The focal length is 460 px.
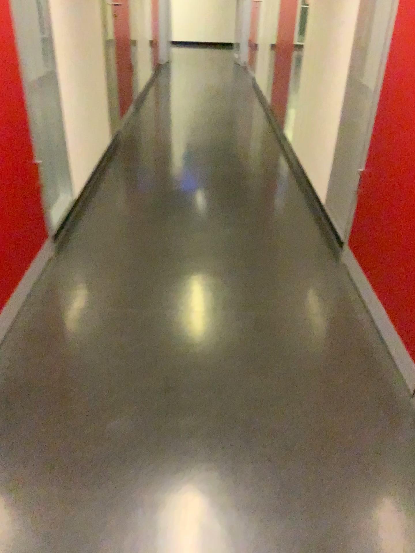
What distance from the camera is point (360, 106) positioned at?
218 centimetres

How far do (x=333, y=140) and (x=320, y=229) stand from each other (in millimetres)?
508

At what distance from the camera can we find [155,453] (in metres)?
1.38

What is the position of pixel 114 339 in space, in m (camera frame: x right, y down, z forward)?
(-0.36, 0.27, 1.83)

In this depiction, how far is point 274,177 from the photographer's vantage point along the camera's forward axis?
3.48 m

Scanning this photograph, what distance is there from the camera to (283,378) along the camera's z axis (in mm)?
1667

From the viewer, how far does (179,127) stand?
462 cm

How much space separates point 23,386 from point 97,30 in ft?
8.60

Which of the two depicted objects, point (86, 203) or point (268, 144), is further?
point (268, 144)

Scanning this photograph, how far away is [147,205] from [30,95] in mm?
921

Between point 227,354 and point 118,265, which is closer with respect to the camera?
point 227,354

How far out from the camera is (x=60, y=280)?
2164mm

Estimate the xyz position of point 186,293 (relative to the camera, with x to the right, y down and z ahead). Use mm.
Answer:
(-95, 107, 2117)

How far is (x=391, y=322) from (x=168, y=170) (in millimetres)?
2238

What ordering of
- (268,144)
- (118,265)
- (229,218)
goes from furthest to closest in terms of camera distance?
(268,144) > (229,218) > (118,265)

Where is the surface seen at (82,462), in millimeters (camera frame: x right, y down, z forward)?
(-363, 559, 1348)

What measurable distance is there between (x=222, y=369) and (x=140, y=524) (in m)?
0.63

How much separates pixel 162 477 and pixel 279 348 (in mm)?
705

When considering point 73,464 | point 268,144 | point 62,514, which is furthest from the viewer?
point 268,144

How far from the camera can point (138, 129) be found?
4.50m

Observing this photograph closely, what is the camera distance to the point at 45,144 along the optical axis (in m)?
2.56

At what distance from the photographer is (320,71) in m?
2.92

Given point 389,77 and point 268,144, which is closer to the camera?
point 389,77
